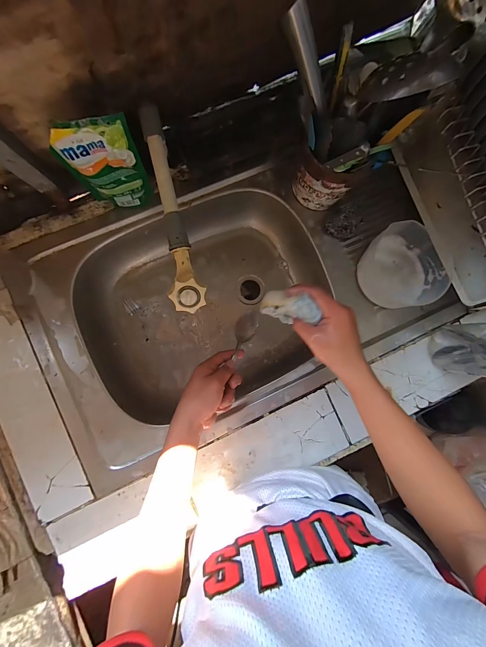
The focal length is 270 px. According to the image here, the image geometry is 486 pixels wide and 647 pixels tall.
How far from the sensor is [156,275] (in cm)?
60.4

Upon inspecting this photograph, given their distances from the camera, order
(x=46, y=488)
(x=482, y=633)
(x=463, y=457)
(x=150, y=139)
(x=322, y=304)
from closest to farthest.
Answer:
1. (x=482, y=633)
2. (x=322, y=304)
3. (x=150, y=139)
4. (x=46, y=488)
5. (x=463, y=457)

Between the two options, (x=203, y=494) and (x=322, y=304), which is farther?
(x=203, y=494)

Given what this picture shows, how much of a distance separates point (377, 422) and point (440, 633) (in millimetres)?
202

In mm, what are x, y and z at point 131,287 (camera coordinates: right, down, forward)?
(-250, -82, 606)

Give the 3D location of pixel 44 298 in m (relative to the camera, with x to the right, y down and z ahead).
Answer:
(-0.358, -0.046, 0.489)

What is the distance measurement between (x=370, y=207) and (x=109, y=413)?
0.660 metres

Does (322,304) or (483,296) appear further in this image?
(483,296)

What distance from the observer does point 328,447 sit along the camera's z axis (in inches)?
19.81

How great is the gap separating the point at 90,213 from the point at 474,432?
1100 millimetres

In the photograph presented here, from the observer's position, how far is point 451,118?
508mm

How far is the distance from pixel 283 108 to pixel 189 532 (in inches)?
31.18

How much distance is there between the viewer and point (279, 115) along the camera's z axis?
20.29 inches

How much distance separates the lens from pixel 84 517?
472mm

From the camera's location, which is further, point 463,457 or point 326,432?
point 463,457

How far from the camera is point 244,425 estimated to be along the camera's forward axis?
0.497 m

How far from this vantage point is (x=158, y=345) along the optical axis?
0.600m

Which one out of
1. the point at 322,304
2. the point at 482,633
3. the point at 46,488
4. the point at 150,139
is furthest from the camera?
the point at 46,488

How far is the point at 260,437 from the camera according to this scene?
497 millimetres

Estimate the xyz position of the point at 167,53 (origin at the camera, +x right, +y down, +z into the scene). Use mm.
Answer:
(-101, -363, 358)

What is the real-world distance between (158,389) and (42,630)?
0.594 m

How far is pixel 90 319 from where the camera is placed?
20.75 inches

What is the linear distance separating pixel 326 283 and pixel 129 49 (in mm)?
459
